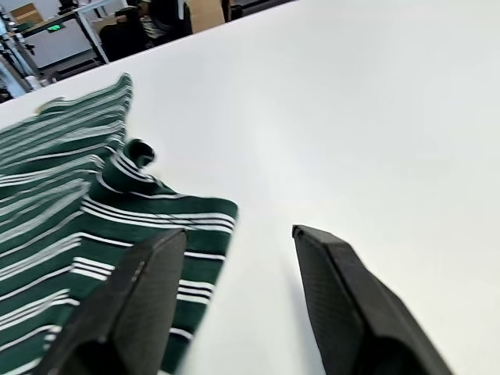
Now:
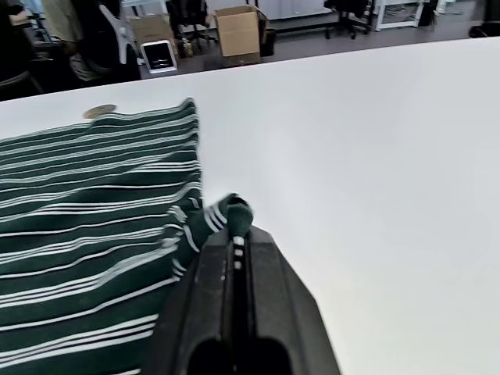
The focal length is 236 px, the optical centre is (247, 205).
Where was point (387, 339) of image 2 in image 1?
[281, 224]
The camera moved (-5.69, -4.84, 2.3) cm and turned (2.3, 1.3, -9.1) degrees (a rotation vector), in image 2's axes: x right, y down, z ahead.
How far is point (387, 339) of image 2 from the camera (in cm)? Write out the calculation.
In image 1: (281, 224)
Lens distortion: small
With the camera's turn undone = (281, 224) rotated by (-2.3, -1.3, 9.1) degrees = (272, 238)
Shift in x = 272 - 387 = -115 px
Pixels from centre = 272 - 247 = 25 px
Depth = (focal length · move right - pixels from centre · move ahead) / shift = (236 · (-5.69) - 25 · 2.3) / (-115) = (-1342.84 - 57.5) / (-115) = -1400.34 / (-115) = 12.2 cm
